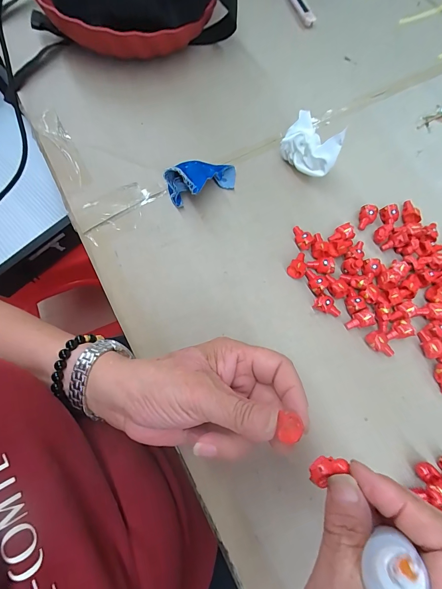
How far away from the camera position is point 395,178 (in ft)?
1.11

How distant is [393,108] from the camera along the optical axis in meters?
0.37

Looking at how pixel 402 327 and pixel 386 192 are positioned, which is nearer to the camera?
pixel 402 327

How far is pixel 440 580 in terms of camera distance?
115 millimetres

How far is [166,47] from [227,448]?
446mm

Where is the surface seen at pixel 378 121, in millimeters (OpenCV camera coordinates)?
(185, -203, 362)

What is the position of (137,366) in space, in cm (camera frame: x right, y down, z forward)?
(-5.7, 4.8, 20.9)

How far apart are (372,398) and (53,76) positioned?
52.2cm

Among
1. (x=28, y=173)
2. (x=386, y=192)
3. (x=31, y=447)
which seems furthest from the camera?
(x=28, y=173)

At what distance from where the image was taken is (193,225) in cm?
32.4

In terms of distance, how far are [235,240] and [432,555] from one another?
10.25 inches

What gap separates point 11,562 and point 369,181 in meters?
0.41

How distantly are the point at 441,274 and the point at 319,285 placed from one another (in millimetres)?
123

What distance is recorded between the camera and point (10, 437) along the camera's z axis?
0.17m

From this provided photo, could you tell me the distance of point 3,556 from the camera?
0.469ft

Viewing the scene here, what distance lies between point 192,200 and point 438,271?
0.26 m

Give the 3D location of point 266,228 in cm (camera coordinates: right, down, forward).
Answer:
(4.7, -6.9, 32.0)

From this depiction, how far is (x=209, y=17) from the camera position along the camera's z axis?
380mm

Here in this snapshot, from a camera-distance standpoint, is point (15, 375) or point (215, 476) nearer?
point (15, 375)

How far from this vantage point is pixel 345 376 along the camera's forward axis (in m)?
0.28

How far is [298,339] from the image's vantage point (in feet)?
0.94

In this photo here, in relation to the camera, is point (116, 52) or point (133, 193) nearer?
point (133, 193)

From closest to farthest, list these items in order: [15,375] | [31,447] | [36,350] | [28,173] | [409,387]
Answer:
1. [31,447]
2. [15,375]
3. [36,350]
4. [409,387]
5. [28,173]
